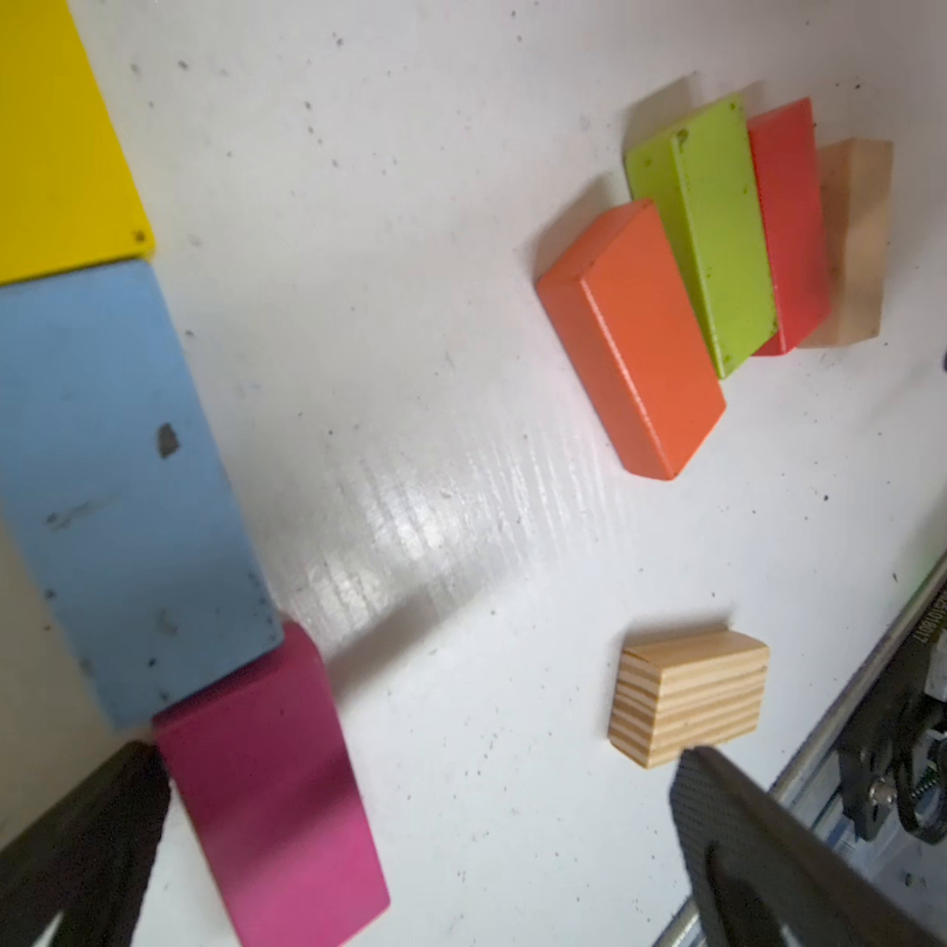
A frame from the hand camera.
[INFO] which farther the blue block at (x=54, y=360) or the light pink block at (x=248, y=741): The light pink block.
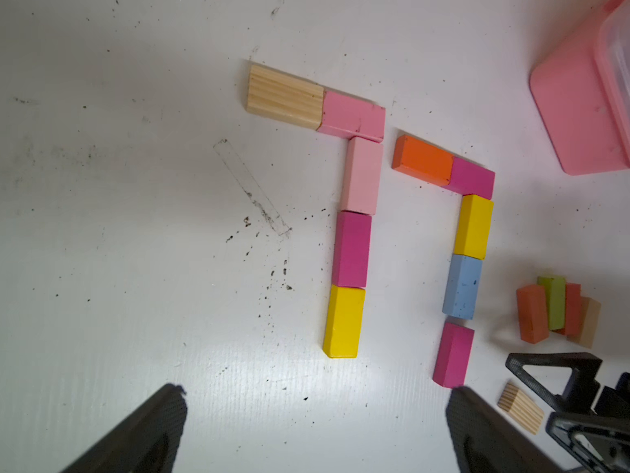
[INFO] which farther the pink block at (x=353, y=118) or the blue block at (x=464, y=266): The blue block.
